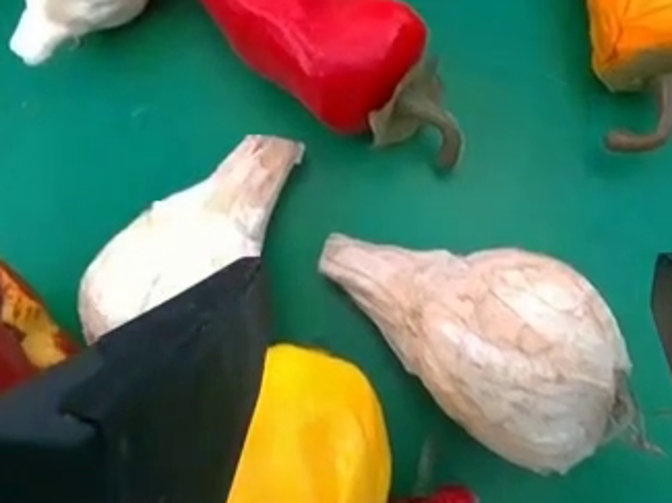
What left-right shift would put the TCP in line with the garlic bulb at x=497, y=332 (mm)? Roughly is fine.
Around 10 millimetres right.

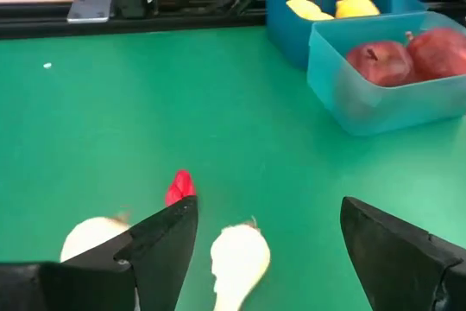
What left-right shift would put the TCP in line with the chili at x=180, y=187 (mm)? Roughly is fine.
Around 62 millimetres left.

